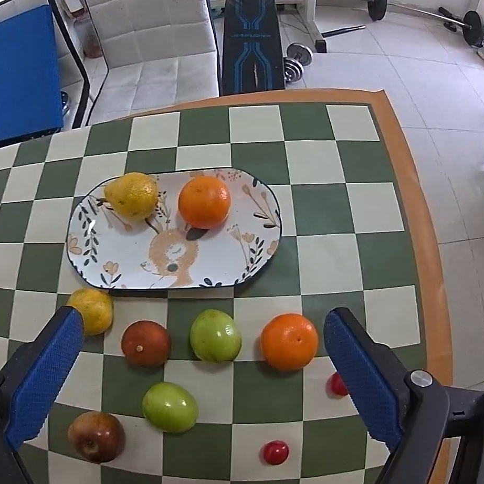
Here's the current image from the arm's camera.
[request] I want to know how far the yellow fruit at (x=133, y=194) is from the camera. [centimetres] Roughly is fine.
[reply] Approximately 38 cm.
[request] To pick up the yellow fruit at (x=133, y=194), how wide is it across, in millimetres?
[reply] The yellow fruit at (x=133, y=194): about 69 mm.
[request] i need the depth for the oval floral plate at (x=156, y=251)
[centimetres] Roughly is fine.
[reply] That's 41 cm.
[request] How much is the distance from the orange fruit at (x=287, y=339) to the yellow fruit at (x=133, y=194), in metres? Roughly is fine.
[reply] approx 0.24 m
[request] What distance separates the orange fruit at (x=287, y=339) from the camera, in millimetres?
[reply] Roughly 307 mm from the viewpoint.
